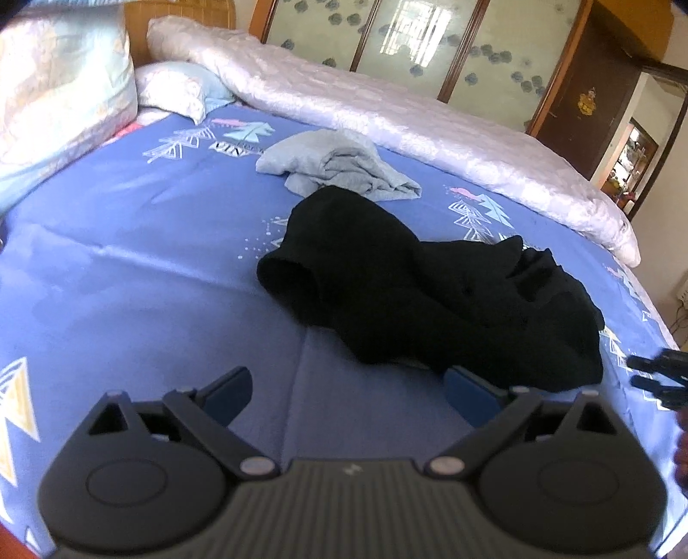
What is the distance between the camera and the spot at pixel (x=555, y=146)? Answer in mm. 2056
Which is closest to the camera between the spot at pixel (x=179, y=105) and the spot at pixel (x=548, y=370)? spot at pixel (x=548, y=370)
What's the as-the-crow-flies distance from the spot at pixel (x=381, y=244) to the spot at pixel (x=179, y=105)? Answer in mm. 614
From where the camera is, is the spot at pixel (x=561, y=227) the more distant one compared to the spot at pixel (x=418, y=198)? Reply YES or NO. YES
